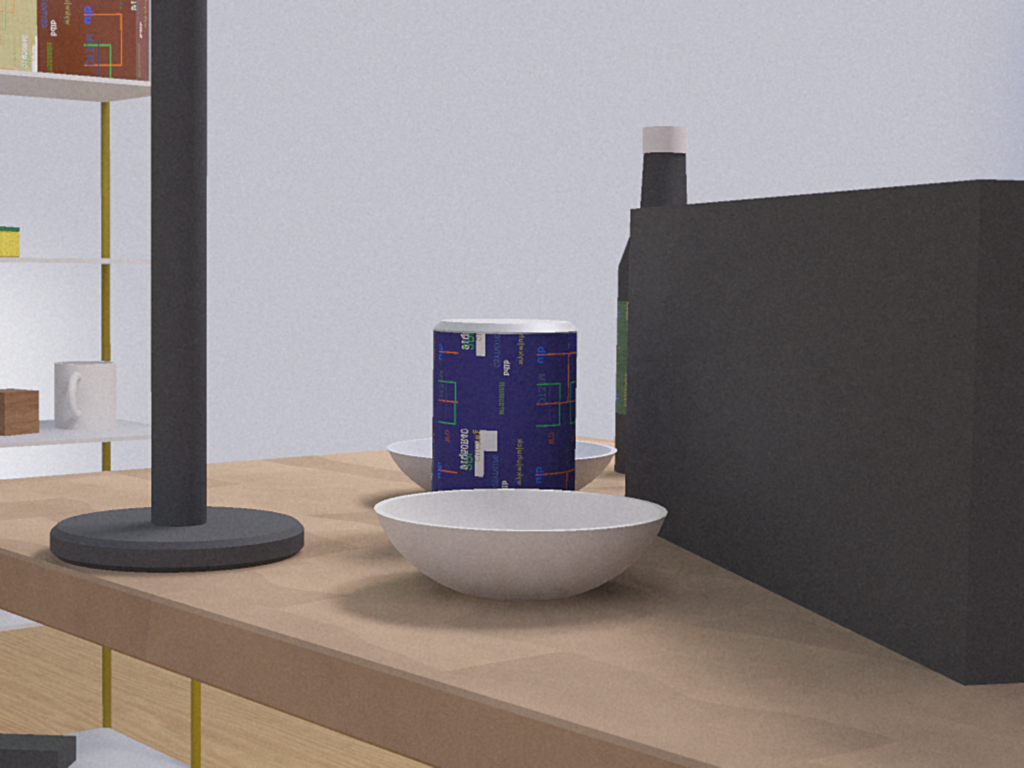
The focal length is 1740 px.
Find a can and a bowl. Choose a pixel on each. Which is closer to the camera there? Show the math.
Can: pixel (504, 404), depth ~ 85.6 cm
Bowl: pixel (520, 552), depth ~ 68.9 cm
Depths: 68.9 < 85.6
Closer: bowl
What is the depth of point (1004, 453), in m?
0.582
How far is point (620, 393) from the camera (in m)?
1.159
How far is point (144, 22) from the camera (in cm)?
209.0
